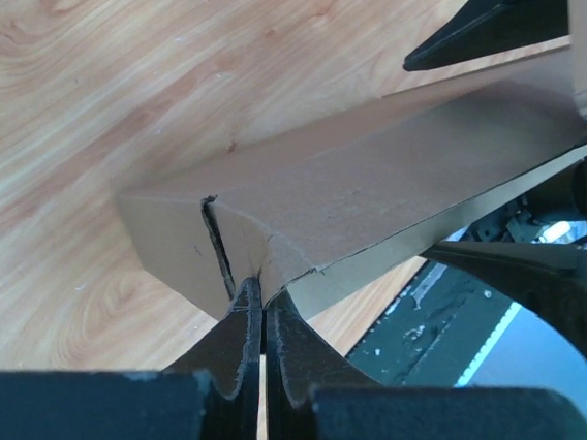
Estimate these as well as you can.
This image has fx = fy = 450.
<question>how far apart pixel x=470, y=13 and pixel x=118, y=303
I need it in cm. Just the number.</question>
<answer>27.5</answer>
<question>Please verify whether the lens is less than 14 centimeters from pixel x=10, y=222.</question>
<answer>No</answer>
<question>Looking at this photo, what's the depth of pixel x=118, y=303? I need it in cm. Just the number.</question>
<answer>31.3</answer>
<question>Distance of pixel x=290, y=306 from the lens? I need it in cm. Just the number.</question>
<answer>11.6</answer>
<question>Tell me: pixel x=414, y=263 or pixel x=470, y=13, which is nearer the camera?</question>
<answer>pixel x=470, y=13</answer>
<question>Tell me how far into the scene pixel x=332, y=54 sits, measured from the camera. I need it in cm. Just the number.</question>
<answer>41.1</answer>
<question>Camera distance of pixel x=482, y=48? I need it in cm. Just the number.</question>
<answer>19.0</answer>
